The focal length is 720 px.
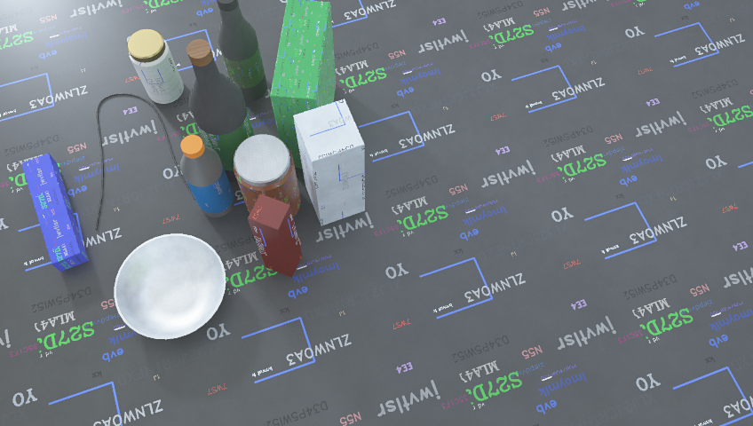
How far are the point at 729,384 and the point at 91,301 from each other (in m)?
0.950

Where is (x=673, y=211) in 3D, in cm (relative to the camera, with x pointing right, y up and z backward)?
(47.7, 0.2, -116.0)

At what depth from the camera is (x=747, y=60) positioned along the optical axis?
1.282 m

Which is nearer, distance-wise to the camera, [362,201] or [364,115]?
[362,201]

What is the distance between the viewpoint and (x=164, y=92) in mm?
1197

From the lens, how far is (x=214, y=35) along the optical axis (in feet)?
4.238

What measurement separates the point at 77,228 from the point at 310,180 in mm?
386

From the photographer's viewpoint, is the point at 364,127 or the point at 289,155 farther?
the point at 364,127

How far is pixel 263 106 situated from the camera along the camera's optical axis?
4.040 feet

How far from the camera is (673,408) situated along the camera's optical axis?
1032mm

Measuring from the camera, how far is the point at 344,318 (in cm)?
108.1

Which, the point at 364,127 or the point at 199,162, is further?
the point at 364,127

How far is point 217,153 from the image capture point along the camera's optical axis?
3.429 feet

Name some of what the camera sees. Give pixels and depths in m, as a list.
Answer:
- bottle (217, 106): 0.987 m
- bowl (170, 286): 1.094 m

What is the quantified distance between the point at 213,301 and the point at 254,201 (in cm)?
16.2

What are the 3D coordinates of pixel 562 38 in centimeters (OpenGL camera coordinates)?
(33.4, 31.4, -129.7)

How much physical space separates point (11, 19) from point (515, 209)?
3.131 ft

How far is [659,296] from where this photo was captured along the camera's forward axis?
1.101 metres
